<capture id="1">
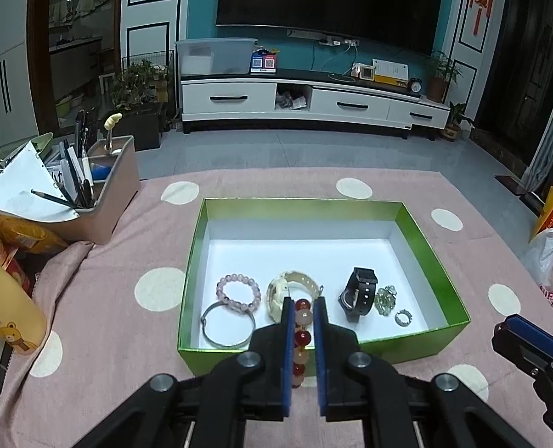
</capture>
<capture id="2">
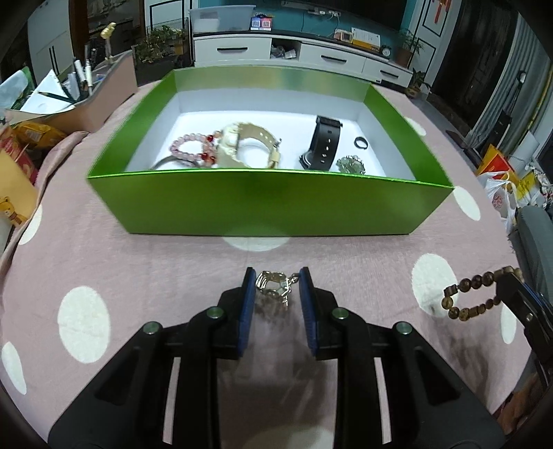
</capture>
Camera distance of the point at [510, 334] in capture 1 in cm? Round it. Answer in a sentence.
The camera is separated from the point at [510, 334] in capture 1 by 12 cm.
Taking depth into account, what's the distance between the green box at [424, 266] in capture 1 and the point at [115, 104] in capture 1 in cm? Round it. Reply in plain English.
Straight-line distance, the green box at [424, 266] in capture 1 to the point at [115, 104] in capture 1: 198 cm.
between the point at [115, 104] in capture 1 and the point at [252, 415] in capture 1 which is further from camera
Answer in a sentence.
Between the point at [115, 104] in capture 1 and the point at [252, 415] in capture 1, the one lying at greater depth is the point at [115, 104] in capture 1.
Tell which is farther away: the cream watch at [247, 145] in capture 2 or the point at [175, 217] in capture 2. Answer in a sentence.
Of the two, the cream watch at [247, 145] in capture 2 and the point at [175, 217] in capture 2, the farther is the cream watch at [247, 145] in capture 2.
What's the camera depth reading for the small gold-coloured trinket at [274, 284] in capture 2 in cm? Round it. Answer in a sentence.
The scene depth at the small gold-coloured trinket at [274, 284] in capture 2 is 12 cm.
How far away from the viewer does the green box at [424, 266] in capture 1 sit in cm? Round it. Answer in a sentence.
Looking through the camera, the green box at [424, 266] in capture 1 is about 32 cm away.
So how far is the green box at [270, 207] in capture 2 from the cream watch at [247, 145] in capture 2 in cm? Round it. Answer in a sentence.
In the real scene, the green box at [270, 207] in capture 2 and the cream watch at [247, 145] in capture 2 are separated by 12 cm, point to point.
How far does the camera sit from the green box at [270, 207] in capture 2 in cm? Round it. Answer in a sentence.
The depth of the green box at [270, 207] in capture 2 is 14 cm.
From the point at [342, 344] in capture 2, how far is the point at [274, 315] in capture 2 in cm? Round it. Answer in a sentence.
The vector from the point at [342, 344] in capture 2 to the point at [274, 315] in capture 2 has a length of 8 cm.
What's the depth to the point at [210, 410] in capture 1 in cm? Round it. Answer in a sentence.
The z-distance from the camera to the point at [210, 410] in capture 1 is 5 cm.
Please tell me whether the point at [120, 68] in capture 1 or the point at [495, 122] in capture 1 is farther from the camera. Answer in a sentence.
Of the point at [120, 68] in capture 1 and the point at [495, 122] in capture 1, the camera is farther from the point at [495, 122] in capture 1.
